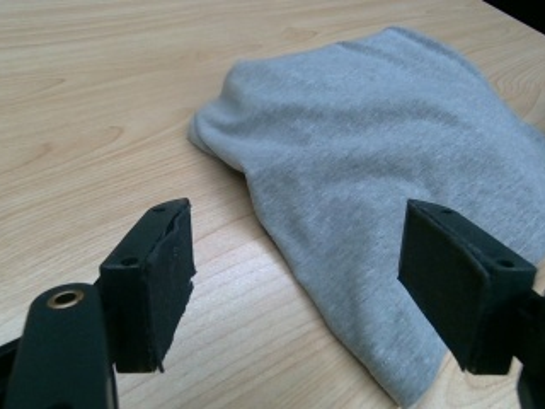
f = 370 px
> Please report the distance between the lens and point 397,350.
Approximately 16.1 cm.
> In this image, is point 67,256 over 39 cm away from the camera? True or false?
False.
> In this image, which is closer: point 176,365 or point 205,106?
Point 176,365.
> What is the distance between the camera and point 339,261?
Approximately 18.0 cm.
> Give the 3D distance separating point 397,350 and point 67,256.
Approximately 15.8 cm.
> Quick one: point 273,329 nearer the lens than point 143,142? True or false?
True.
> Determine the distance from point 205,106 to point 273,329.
Approximately 14.5 cm.
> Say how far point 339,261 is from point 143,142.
Approximately 14.0 cm.
